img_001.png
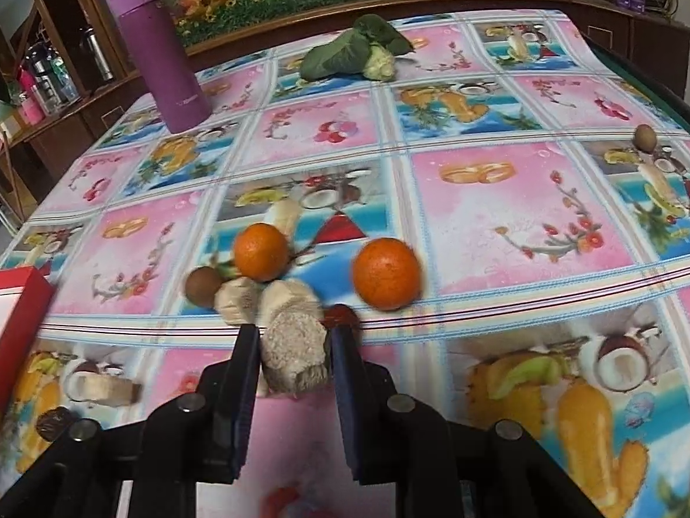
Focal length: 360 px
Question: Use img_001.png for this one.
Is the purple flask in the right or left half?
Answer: left

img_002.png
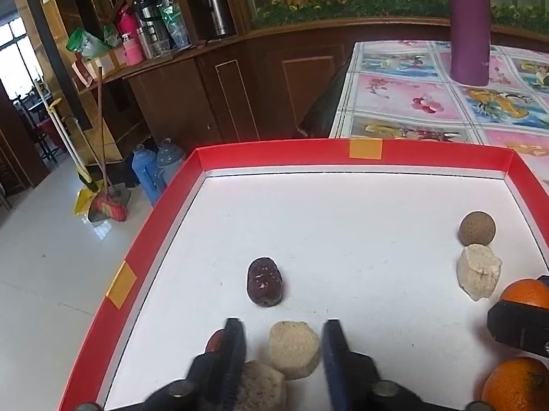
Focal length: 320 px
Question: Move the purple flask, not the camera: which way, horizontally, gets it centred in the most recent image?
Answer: left

